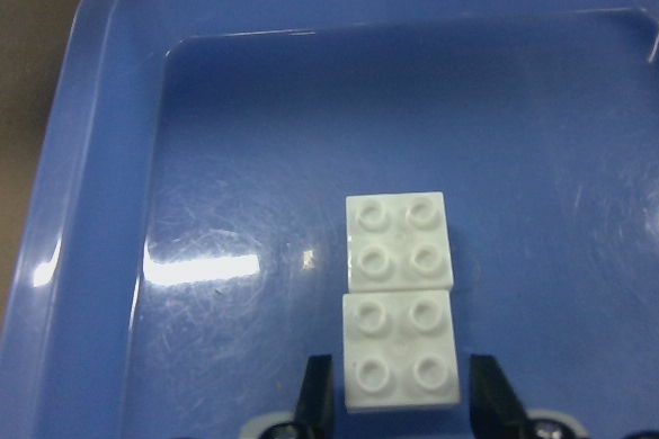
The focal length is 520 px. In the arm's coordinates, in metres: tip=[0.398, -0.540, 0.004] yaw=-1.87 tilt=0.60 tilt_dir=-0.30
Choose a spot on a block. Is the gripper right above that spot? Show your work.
Block: at (399, 249)
Spot straight below the gripper: (402, 390)
Offset right in the picture ≈ -0.001 m
Offset up in the picture ≈ 0.040 m
Picture right, in the arm's axes = (cos(yaw), sin(yaw)) = (cos(-1.87), sin(-1.87)) = (-0.295, -0.956)
Picture up, in the arm's axes = (-sin(yaw), cos(yaw)) = (0.956, -0.295)
Move = offset right * picture right + offset up * picture up = -0.001 * (-0.295, -0.956) + 0.040 * (0.956, -0.295) = (0.039, -0.011) m
New position = tip + move = (0.398, -0.540) + (0.039, -0.011) = (0.437, -0.551) m
Length of the move = sqrt(0.039^2 + (-0.011)^2) = 0.041 m
Lined up (within 0.02 m)? 0.041 >= 0.02, so no
